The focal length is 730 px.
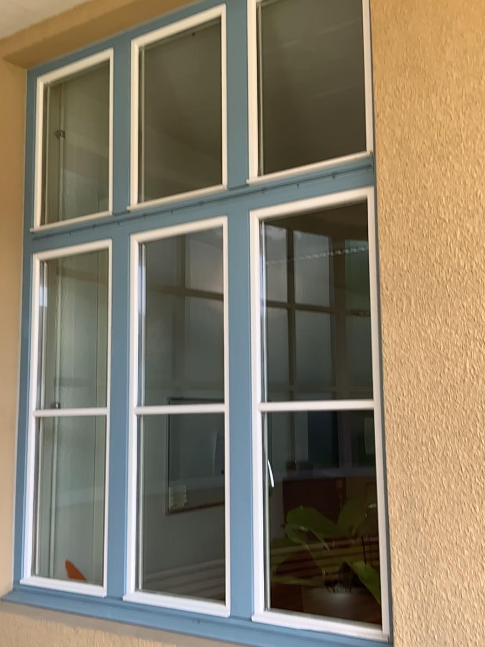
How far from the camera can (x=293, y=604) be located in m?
2.66

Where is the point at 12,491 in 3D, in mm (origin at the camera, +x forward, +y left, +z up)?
(3343, 1044, -764)

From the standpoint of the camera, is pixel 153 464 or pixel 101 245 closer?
pixel 101 245

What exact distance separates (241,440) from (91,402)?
136 cm

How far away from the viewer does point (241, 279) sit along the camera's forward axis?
2.79 m

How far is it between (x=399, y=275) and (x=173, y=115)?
2.47 m

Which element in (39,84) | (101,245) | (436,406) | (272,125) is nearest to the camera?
(436,406)

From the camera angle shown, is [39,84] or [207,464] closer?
[39,84]

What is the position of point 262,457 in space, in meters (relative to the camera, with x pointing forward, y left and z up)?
(2.73, -0.07, -0.50)

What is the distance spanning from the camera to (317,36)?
11.1 feet

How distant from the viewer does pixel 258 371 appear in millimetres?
2753

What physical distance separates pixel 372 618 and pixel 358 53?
2.52 meters

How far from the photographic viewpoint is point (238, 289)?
2788 mm

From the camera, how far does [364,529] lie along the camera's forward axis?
2.48 meters

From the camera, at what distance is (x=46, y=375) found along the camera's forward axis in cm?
371

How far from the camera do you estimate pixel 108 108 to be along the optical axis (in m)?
3.29

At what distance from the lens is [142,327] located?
451cm

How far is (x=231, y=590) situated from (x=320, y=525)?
399 millimetres

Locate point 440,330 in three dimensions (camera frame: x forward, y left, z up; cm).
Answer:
(218, -59, -2)

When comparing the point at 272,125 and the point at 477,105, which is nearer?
the point at 477,105

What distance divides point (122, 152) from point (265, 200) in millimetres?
806

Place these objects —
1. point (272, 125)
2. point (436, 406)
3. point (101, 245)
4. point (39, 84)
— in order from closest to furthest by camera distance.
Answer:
1. point (436, 406)
2. point (101, 245)
3. point (39, 84)
4. point (272, 125)

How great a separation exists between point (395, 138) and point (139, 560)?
6.52ft
